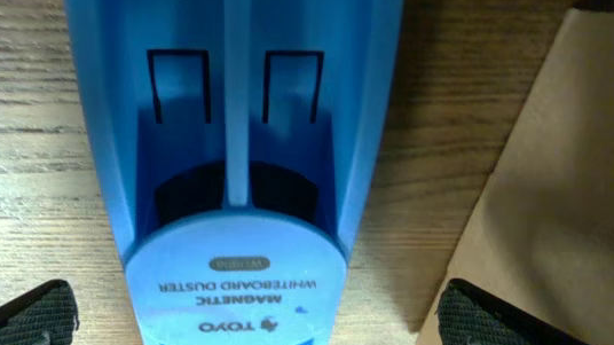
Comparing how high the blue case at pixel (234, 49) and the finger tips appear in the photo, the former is higher.
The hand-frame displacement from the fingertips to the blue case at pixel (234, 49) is 0 centimetres left, 6 centimetres up and 1 centimetre back.
